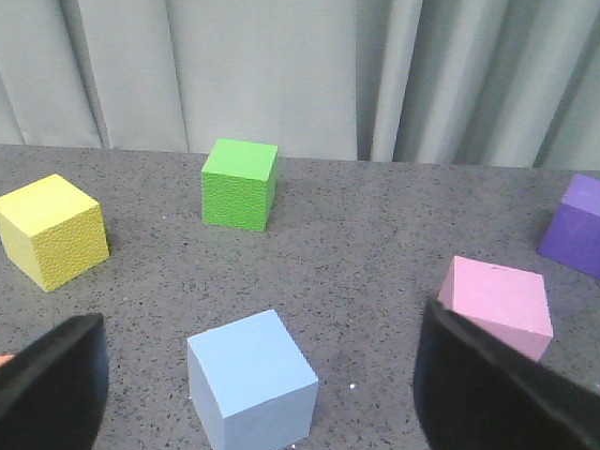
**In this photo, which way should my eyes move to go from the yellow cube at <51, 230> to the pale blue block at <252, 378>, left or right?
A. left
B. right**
B

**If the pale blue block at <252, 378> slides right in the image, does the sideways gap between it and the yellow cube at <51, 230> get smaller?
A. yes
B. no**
B

